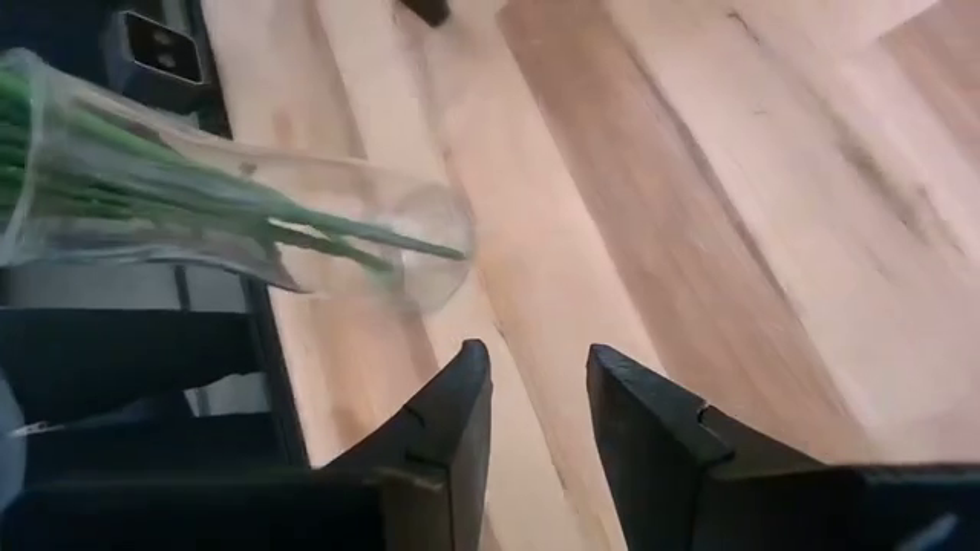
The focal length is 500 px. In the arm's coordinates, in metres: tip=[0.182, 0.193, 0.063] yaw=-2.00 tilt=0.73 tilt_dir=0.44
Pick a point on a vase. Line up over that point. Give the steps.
Vase: at (130, 189)
Going straight down, the gripper lands at: (650, 346)
Offset right in the picture ~ -0.083 m
Offset up in the picture ~ 0.039 m
Picture right, in the arm's axes = (cos(yaw), sin(yaw)) = (cos(-2.00), sin(-2.00)) = (-0.416, -0.909)
Picture up, in the arm's axes = (-sin(yaw), cos(yaw)) = (0.909, -0.416)
Move = offset right * picture right + offset up * picture up = -0.083 * (-0.416, -0.909) + 0.039 * (0.909, -0.416) = (0.070, 0.059) m
Goal = tip + move = (0.182, 0.193) + (0.070, 0.059) = (0.252, 0.252) m
Length of the move = sqrt(0.070**2 + 0.059**2) = 0.092 m
Lined up before the move (within 0.02 m)? 0.092 >= 0.02, so no
